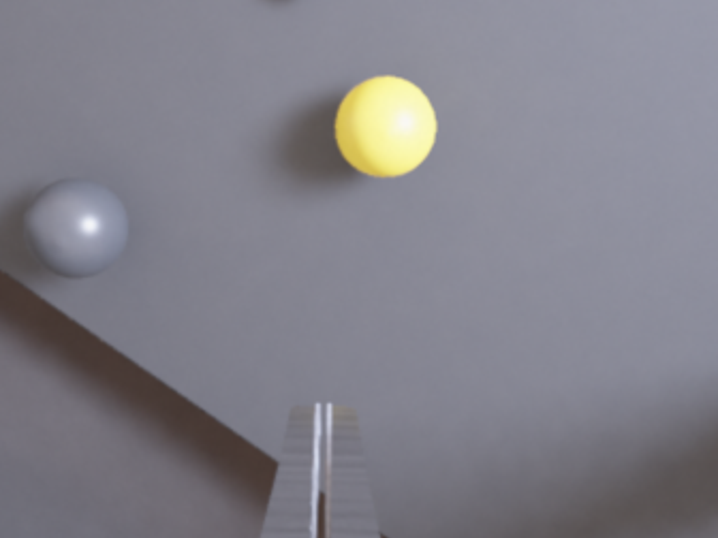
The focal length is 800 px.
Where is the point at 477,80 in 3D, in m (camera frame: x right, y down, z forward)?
(0.050, -0.080, 0.339)

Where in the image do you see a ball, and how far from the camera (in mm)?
[385,127], 306 mm

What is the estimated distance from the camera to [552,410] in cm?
38.8

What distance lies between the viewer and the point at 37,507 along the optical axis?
0.357 m

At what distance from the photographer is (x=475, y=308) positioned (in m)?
0.372

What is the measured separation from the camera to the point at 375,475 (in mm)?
400

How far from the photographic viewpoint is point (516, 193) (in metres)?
0.354

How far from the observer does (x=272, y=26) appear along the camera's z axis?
33.2cm

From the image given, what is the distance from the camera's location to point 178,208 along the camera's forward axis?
356 mm

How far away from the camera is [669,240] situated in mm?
361

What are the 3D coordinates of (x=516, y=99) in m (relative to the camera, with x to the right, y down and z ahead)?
(0.066, -0.072, 0.341)
